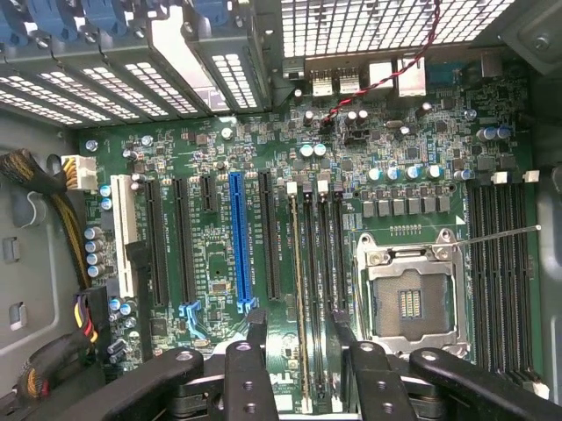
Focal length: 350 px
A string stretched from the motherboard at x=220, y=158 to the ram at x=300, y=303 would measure 0.118 meters.
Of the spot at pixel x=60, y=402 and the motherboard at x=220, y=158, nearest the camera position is the spot at pixel x=60, y=402.
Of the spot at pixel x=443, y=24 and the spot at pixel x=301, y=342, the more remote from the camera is the spot at pixel x=301, y=342.
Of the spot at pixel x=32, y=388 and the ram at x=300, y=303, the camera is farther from the ram at x=300, y=303.
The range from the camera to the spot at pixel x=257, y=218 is 0.249 meters.
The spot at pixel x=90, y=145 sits 0.252 meters from the camera.
